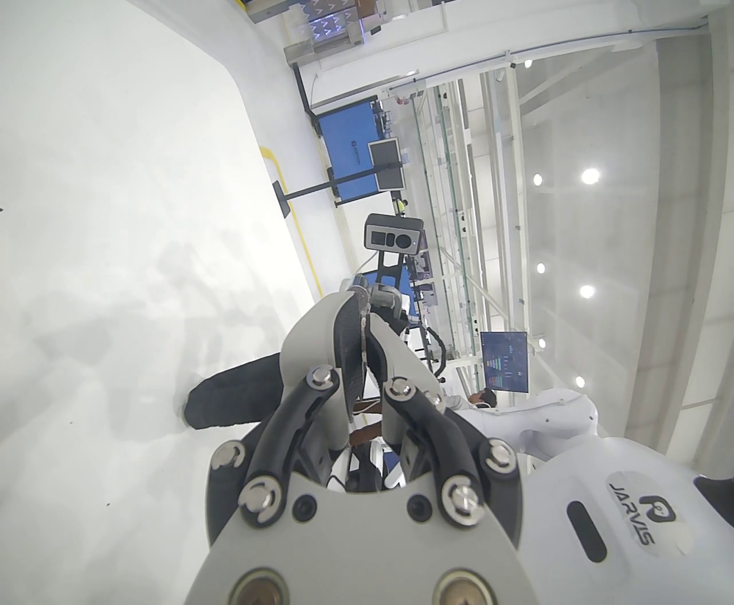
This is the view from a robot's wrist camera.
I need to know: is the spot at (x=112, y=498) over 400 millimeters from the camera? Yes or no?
no
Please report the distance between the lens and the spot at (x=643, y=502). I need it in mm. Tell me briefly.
Looks like 267 millimeters.
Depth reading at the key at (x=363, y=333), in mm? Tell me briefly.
The camera is 122 millimeters from the key at (x=363, y=333).
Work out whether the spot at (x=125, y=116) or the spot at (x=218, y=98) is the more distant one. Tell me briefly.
Farther: the spot at (x=218, y=98)
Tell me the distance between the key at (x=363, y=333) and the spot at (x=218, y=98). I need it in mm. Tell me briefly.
Estimated: 570 millimeters.
